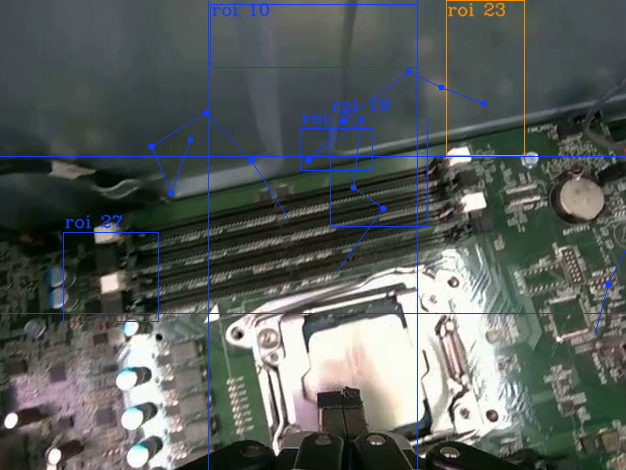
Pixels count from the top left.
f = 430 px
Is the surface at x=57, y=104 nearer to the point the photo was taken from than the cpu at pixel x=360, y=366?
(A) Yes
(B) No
A
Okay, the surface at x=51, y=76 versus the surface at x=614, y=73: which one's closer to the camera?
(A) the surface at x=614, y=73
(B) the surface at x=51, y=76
B
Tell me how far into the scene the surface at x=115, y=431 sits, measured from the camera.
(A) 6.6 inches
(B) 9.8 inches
A
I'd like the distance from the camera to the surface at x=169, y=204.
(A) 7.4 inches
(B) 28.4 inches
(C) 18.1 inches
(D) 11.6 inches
A
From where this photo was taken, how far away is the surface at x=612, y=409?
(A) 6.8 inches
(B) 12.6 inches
A
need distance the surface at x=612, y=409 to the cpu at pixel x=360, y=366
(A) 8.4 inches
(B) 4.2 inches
B
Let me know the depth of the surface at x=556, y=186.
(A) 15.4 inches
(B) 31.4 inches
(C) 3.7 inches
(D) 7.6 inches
D
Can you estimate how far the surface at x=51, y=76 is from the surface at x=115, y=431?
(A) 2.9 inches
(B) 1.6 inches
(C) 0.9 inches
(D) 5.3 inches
D
